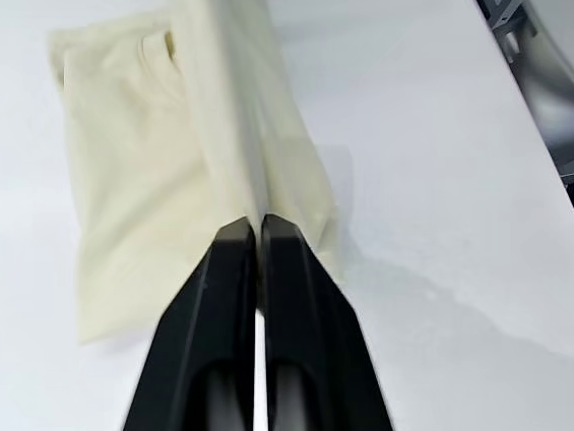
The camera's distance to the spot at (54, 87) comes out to 239 mm.
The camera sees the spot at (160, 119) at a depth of 213 mm.
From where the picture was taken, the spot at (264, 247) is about 75 mm away.
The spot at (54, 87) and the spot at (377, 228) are 265 mm apart.
